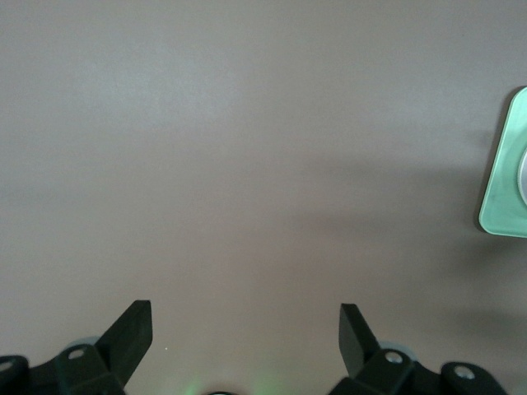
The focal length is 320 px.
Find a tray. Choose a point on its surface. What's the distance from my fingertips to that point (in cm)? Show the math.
Where the fingertips would meet: at (246, 321), depth: about 16.4 cm
Tray: at (504, 197), depth: about 57.7 cm
Forward = object depth - fingertip depth = 57.7 - 16.4 = 41.3 cm
Right of the fingertips: about 44.5 cm
Down from the fingertips: about -7.0 cm
Distance = sqrt(forward^2 + right^2 + down^2) = sqrt(41.3^2 + 44.5^2 + (-7.0)^2) = 61.1 cm
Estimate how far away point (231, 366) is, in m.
0.671
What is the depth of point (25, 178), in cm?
58.4
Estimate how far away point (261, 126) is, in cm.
56.0
